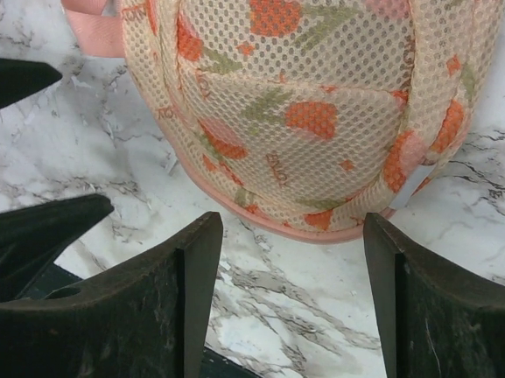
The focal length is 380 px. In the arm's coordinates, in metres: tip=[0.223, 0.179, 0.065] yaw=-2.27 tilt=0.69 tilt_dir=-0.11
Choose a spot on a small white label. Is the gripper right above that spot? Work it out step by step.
Small white label: pixel (422, 171)
Where the gripper would land: (318, 194)
Offset right in the image ≈ 0.045 m
Offset up in the image ≈ 0.018 m
Image right, in the arm's axes = (cos(yaw), sin(yaw)) = (cos(-2.27), sin(-2.27)) = (-0.644, -0.765)
Image up, in the arm's axes = (-sin(yaw), cos(yaw)) = (0.765, -0.644)
Move = offset right × image right + offset up × image up = 0.045 × (-0.644, -0.765) + 0.018 × (0.765, -0.644) = (-0.015, -0.046) m
Goal = tip + move = (0.223, 0.179) + (-0.015, -0.046) = (0.208, 0.133) m
Length of the move = √((-0.015)² + (-0.046)²) = 0.048 m
Lined up (within 0.02 m)? 0.048 ≥ 0.02, so no
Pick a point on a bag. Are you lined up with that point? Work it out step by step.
Bag: pixel (309, 60)
Where the gripper would land: (318, 194)
Offset right in the image ≈ 0.003 m
Offset up in the image ≈ 0.060 m
Image right, in the arm's axes = (cos(yaw), sin(yaw)) = (cos(-2.27), sin(-2.27)) = (-0.644, -0.765)
Image up, in the arm's axes = (-sin(yaw), cos(yaw)) = (0.765, -0.644)
Move = offset right × image right + offset up × image up = 0.003 × (-0.644, -0.765) + 0.060 × (0.765, -0.644) = (0.044, -0.041) m
Goal = tip + move = (0.223, 0.179) + (0.044, -0.041) = (0.267, 0.138) m
Length of the move = √(0.044² + (-0.041)²) = 0.060 m
Lined up (within 0.02 m)? 0.060 ≥ 0.02, so no
